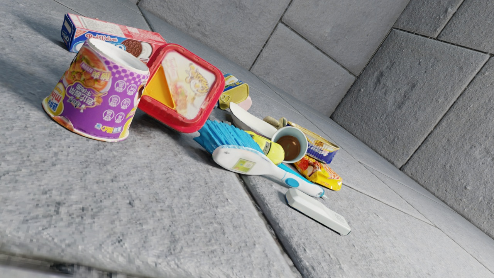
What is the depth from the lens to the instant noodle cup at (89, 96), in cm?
45.4
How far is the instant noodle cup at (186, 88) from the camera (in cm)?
56.4
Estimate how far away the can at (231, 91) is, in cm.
101.5
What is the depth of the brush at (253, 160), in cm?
66.2
